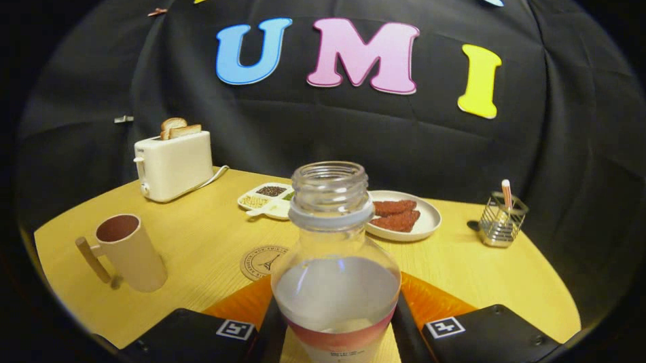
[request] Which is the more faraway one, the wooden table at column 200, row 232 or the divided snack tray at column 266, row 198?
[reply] the divided snack tray
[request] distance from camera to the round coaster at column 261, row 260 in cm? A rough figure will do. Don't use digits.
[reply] twenty-nine centimetres
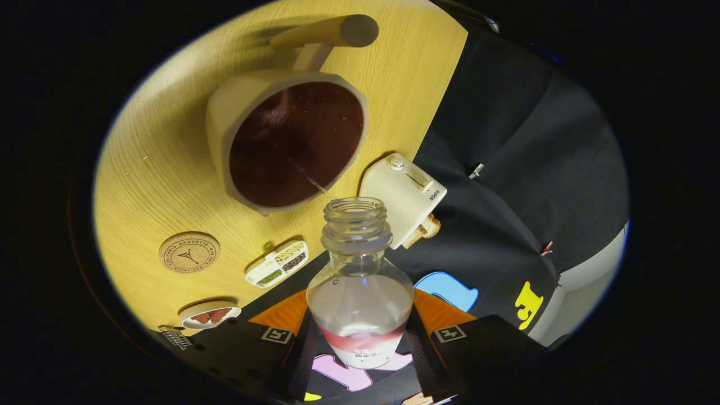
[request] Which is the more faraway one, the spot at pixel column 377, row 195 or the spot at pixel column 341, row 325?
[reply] the spot at pixel column 377, row 195
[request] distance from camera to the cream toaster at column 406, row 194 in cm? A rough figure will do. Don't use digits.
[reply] thirty-five centimetres
